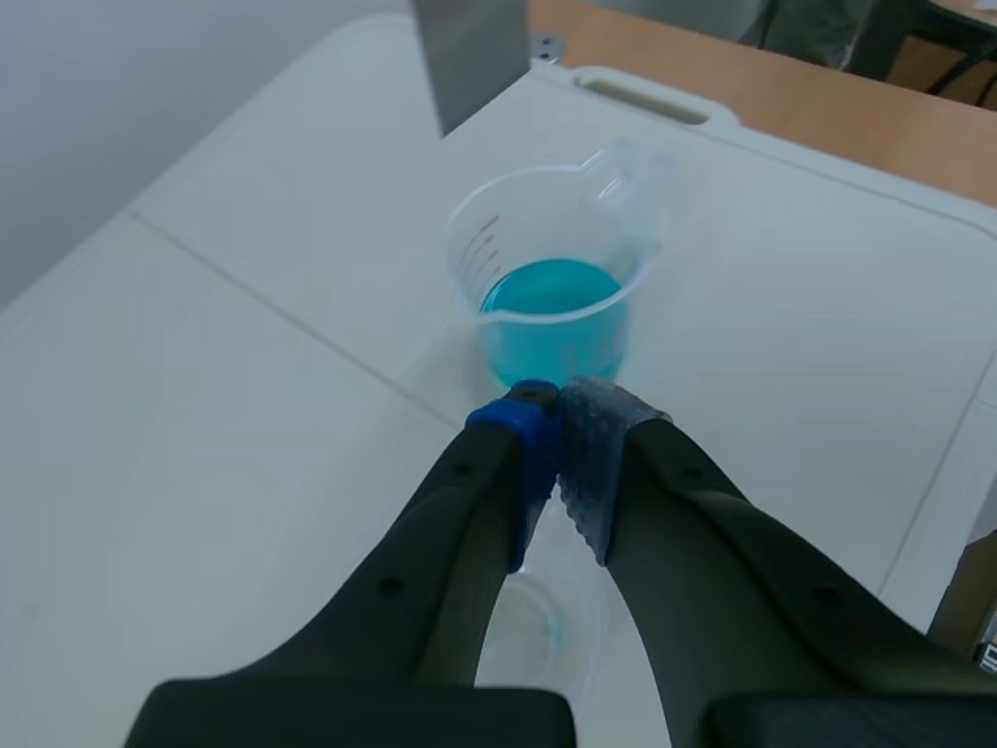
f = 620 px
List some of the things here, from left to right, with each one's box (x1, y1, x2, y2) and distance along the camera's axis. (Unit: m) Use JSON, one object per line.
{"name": "clear plastic measuring cup", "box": [447, 142, 673, 386], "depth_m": 0.335}
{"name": "clear plastic cup", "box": [475, 491, 608, 709], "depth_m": 0.270}

